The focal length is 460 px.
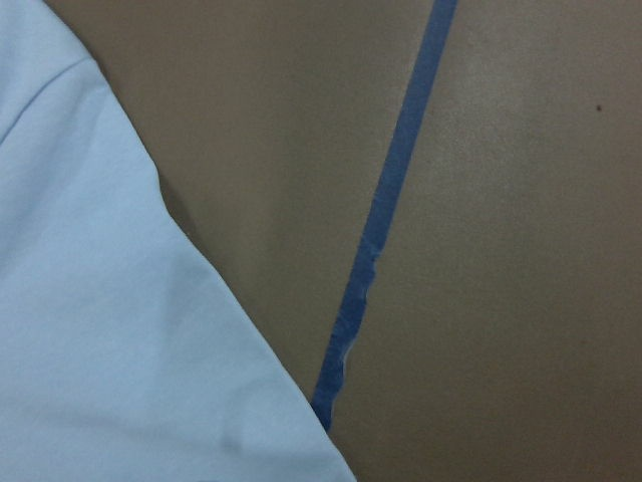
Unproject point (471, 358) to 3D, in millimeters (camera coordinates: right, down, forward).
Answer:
(59, 47, 183)

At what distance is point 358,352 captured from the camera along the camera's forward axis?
7.28 inches

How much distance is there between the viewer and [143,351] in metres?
0.189

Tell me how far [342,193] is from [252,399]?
91 millimetres

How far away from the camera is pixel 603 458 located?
17.4cm

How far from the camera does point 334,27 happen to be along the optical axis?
21.4 cm

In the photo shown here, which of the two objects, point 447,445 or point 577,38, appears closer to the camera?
point 447,445

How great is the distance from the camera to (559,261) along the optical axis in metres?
0.188

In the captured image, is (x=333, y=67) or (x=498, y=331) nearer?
(x=498, y=331)

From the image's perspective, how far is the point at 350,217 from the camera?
0.196m

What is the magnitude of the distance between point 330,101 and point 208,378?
12.8 cm

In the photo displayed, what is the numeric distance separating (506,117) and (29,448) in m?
0.239

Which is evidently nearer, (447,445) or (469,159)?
(447,445)

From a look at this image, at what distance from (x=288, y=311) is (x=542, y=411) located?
105 millimetres

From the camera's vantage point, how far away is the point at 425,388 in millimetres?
181

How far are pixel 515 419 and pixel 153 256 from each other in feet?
0.519

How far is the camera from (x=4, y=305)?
194 millimetres

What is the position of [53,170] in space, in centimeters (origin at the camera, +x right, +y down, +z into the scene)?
(-11.7, -3.0, 20.2)

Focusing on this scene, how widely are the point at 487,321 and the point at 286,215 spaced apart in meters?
0.093

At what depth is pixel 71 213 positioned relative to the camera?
0.659ft

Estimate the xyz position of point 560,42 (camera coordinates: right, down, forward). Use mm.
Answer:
(107, -88, 207)
